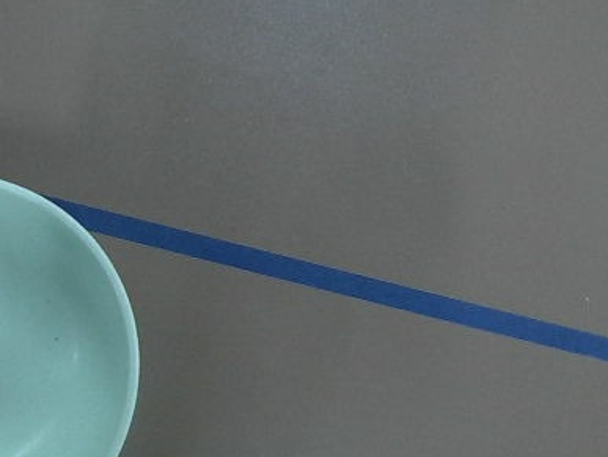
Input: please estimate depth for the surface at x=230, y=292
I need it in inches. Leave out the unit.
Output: 12.1
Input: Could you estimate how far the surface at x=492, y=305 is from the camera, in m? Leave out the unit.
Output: 0.322
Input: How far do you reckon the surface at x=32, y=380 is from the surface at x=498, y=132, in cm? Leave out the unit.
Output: 22.4
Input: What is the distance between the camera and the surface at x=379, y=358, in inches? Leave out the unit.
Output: 12.4
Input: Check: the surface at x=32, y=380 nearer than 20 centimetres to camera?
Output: nope
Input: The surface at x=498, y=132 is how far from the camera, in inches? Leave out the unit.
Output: 12.8
